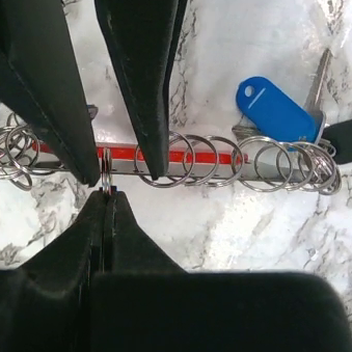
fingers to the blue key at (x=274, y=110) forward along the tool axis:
0.064 m.
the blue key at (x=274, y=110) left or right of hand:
Right.
